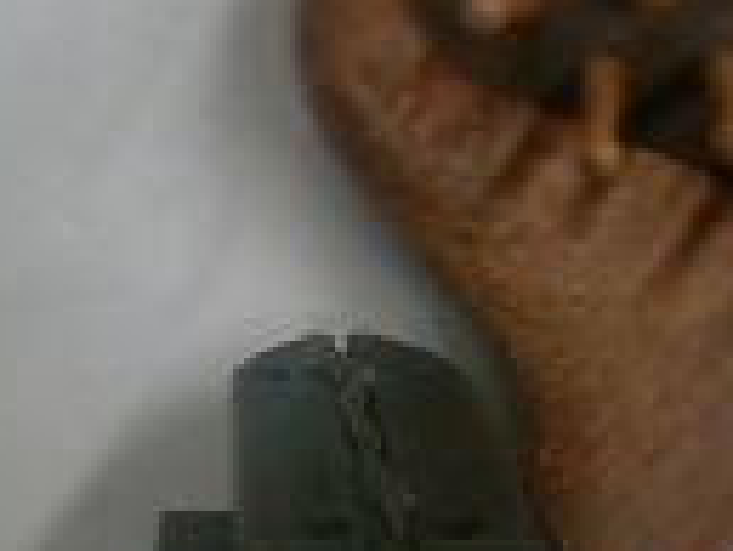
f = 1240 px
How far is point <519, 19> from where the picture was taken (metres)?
Somewhere near 0.095m.

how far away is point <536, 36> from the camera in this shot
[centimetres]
Maybe 9.6cm.

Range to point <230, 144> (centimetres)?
11.6cm.

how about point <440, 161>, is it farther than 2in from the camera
yes

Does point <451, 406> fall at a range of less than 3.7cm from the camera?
no

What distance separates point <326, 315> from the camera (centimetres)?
About 10.4cm.

